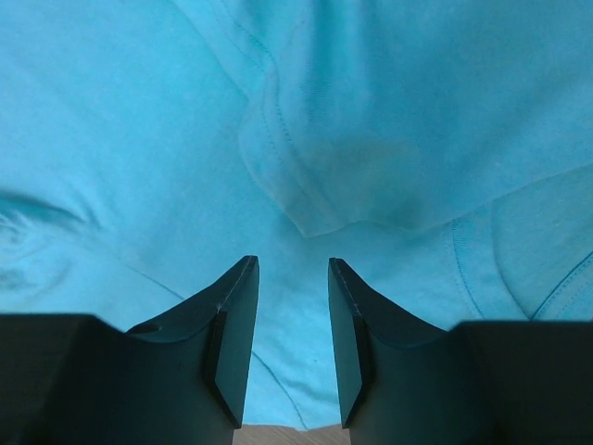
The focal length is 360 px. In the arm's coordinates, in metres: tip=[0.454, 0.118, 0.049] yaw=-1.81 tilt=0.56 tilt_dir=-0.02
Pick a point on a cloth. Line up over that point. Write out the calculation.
Cloth: pixel (183, 136)
Where the gripper would land: (300, 239)
Gap right in the picture ≈ -0.055 m
Gap up in the picture ≈ 0.048 m
Picture right, in the arm's axes = (cos(yaw), sin(yaw)) = (cos(-1.81), sin(-1.81)) = (-0.237, -0.972)
Picture up, in the arm's axes = (-sin(yaw), cos(yaw)) = (0.972, -0.237)
Move = gap right × picture right + gap up × picture up = -0.055 × (-0.237, -0.972) + 0.048 × (0.972, -0.237) = (0.060, 0.042) m
Target = tip + move = (0.454, 0.118) + (0.060, 0.042) = (0.514, 0.160) m
Distance to move = √(0.060² + 0.042²) = 0.073 m
Already lined up (within 0.02 m)? 0.073 ≥ 0.02, so no
